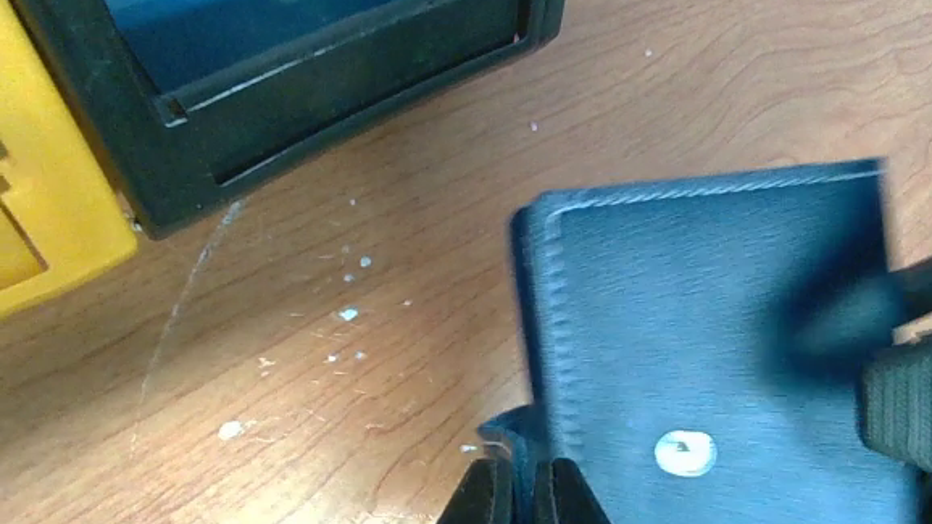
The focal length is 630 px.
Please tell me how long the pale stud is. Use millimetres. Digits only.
12
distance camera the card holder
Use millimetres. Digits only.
115
